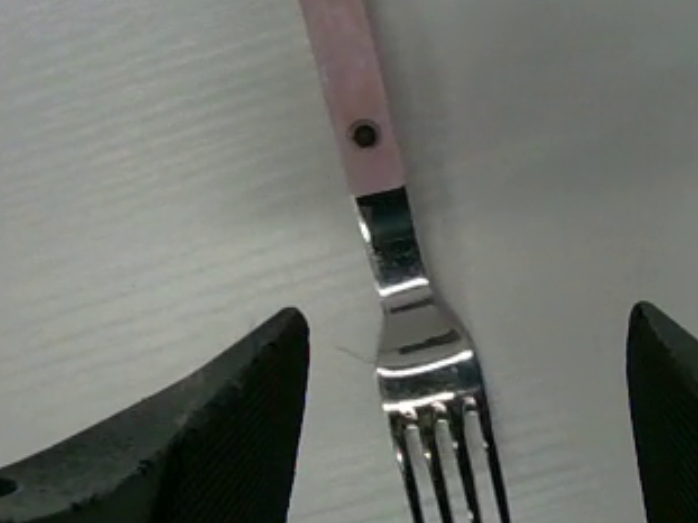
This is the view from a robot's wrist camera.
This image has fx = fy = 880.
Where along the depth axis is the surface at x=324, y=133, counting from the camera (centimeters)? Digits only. 18.1
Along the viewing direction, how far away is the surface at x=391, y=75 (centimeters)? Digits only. 17.7
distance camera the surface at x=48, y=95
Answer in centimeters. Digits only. 17.9
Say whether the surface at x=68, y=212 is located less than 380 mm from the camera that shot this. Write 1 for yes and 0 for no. 1
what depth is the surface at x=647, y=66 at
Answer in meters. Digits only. 0.175
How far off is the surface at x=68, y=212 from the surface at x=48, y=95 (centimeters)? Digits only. 2.4
